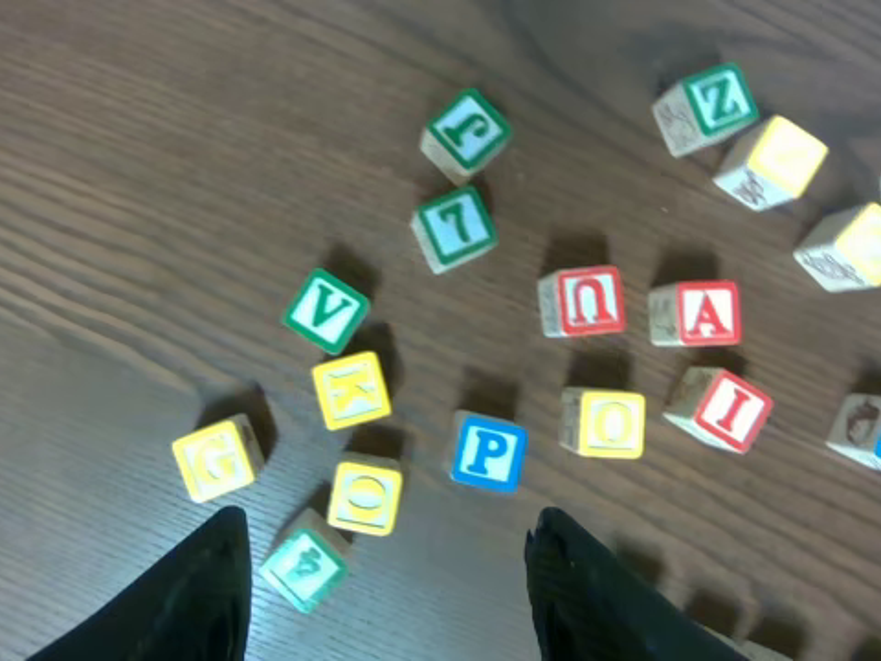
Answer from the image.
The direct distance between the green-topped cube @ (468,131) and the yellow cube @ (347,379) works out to 12.8 centimeters.
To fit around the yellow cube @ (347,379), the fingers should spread 3.1 centimeters.
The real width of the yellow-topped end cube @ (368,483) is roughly 3.1 centimeters.
